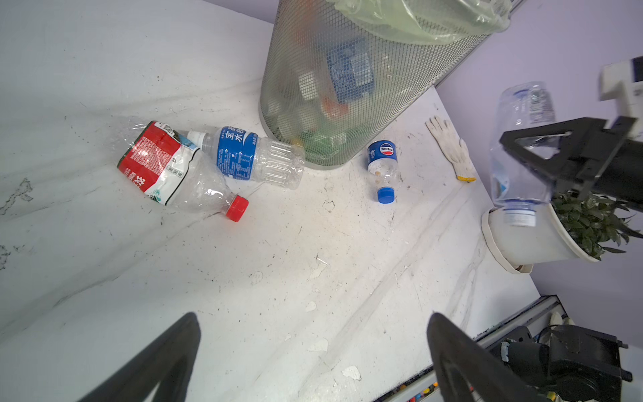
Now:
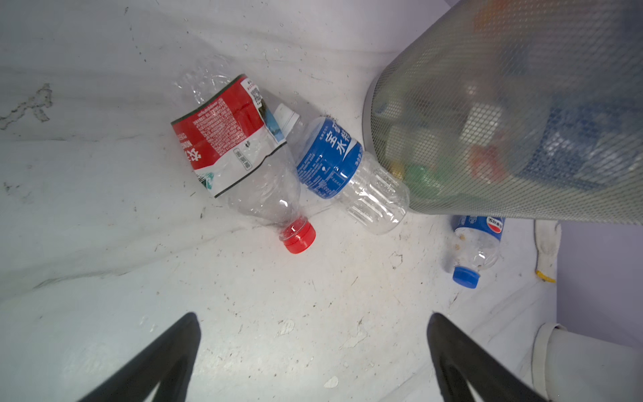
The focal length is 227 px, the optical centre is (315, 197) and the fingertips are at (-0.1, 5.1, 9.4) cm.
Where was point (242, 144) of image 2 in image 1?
[170, 162]
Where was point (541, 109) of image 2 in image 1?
[325, 61]
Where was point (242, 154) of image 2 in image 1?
[173, 168]
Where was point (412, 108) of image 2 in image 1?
[284, 100]
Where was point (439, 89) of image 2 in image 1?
[285, 79]
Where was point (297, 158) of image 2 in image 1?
[215, 158]
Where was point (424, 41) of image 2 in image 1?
[269, 58]
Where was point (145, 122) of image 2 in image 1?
[100, 178]
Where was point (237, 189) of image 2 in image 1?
[179, 194]
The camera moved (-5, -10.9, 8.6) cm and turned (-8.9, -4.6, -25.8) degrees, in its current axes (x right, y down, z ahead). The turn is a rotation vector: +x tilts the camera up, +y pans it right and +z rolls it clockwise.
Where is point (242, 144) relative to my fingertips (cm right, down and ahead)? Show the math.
In image 1: (170, 162)
Lens distortion: small
With the camera's turn undone = (170, 162) rotated by (8.9, 4.6, 25.8) degrees = (224, 71)
Parallax in y = 71 − 144 = -73 px
Pixels from centre = 71 − 197 = -126 px
Depth = (focal length × move down − pixels from centre × move ahead) ÷ parallax = (227 × (-10.9) − (-126) × 8.6) ÷ (-73) = (-2474.3 − (-1083.6)) ÷ (-73) = -1390.7 ÷ (-73) = 19.1 cm
Right of the camera ≈ -6.1 cm
Down from the camera ≈ -4.2 cm
From the fingertips = (right, down, depth) − fingertips = (-6.1, -4.2, 19.1) − (-0.1, 5.1, 9.4) = (-6.0, -9.3, 9.7) cm
Is that point where the fingertips would close? no
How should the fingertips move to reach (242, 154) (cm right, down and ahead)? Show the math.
In image 1: (173, 168)
Lens distortion: small
With the camera's turn undone = (173, 168) rotated by (8.9, 4.6, 25.8) degrees = (224, 78)
Parallax in y = 78 − 154 = -76 px
Pixels from centre = 78 − 197 = -119 px
Depth = (focal length × move down − pixels from centre × move ahead) ÷ parallax = (227 × (-10.9) − (-119) × 8.6) ÷ (-76) = (-2474.3 − (-1023.4)) ÷ (-76) = -1450.9 ÷ (-76) = 19.1 cm
Right of the camera ≈ -6.2 cm
Down from the camera ≈ -3.4 cm
From the fingertips = (right, down, depth) − fingertips = (-6.2, -3.4, 19.1) − (-0.1, 5.1, 9.4) = (-6.1, -8.5, 9.7) cm
Is that point where the fingertips would close? no
